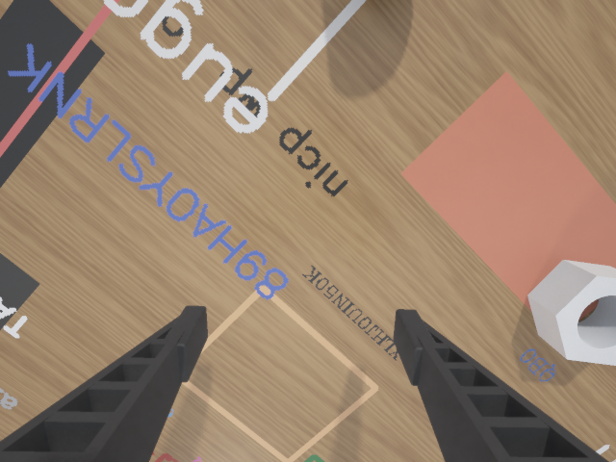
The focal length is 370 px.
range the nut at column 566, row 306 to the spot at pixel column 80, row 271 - 8.3 inches
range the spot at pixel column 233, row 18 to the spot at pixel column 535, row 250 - 6.4 inches
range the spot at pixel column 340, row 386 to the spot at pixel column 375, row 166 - 4.3 inches
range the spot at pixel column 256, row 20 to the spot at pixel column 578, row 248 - 6.7 inches
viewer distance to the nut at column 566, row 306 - 6.0 inches
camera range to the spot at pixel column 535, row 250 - 6.6 inches
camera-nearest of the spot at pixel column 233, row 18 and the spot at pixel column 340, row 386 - the spot at pixel column 233, row 18
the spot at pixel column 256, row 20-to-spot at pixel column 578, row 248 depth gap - 0.9 inches
